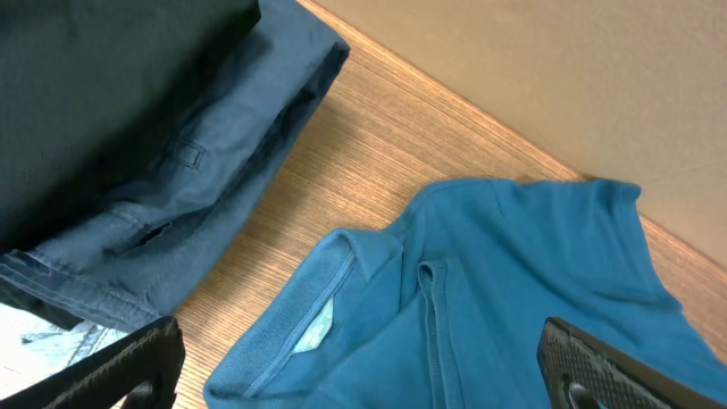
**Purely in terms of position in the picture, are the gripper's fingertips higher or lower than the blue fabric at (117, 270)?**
Lower

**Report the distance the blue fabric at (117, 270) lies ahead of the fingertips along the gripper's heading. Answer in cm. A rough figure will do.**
About 10 centimetres

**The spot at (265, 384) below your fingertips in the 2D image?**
Yes

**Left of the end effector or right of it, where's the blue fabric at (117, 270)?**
Left

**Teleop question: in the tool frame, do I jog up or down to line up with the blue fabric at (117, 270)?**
Down

